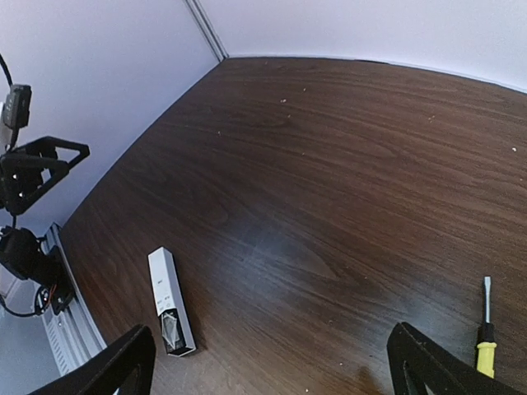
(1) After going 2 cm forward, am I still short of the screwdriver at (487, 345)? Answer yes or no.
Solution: yes
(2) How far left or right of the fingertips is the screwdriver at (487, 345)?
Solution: right 19.6 cm
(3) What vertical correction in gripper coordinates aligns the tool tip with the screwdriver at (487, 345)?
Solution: down 10.4 cm
